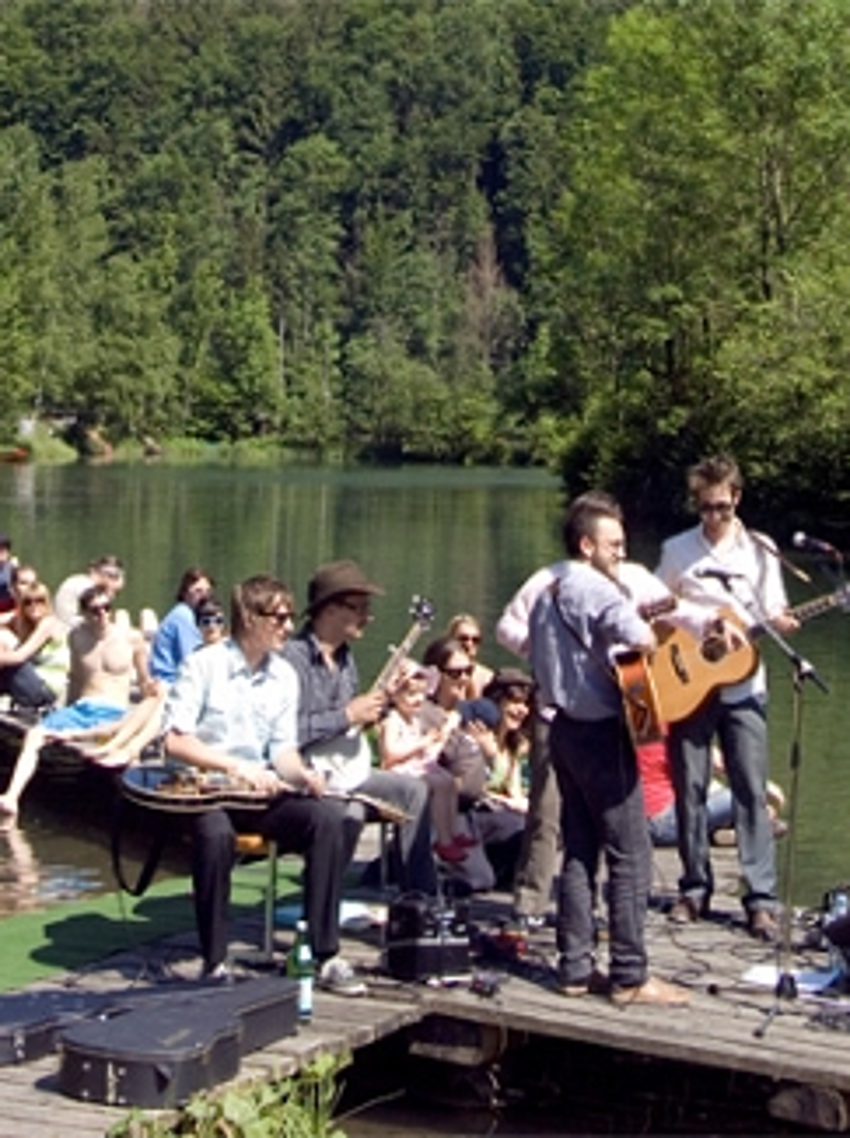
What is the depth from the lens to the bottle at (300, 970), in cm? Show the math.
Edge pixels: (303, 919), (302, 1021)
Real size across the view ~ 34.8 cm
Size in pixels = sqrt((303 - 302)**2 + (1021 - 919)**2) = 102 px
Focal length ~ 2280 px
Distance from the camera = focal length * real size / size in pixels = 2280 * 34.8 / 102 = 777.9 cm
